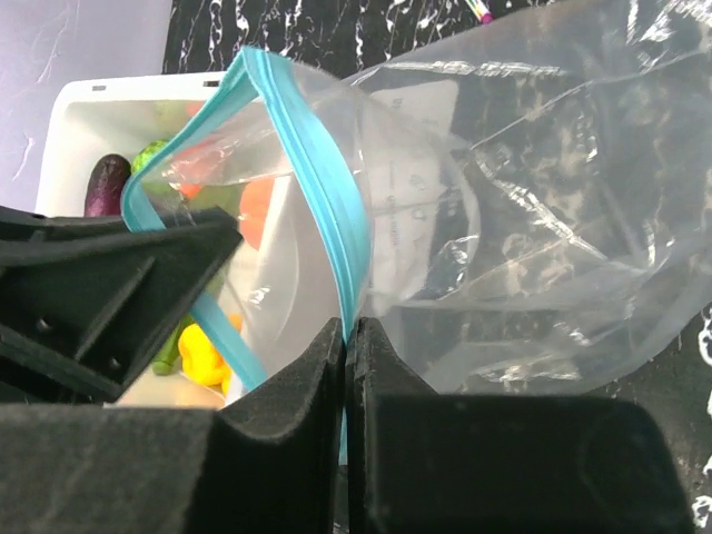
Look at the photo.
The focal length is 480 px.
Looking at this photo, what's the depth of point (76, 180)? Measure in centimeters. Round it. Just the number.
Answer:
60
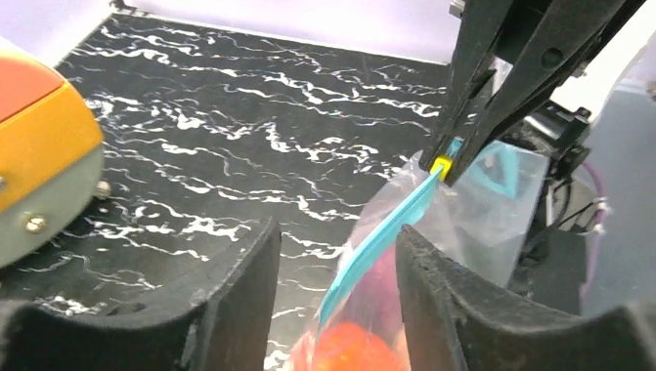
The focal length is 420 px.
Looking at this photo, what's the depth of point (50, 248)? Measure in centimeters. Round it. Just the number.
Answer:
51
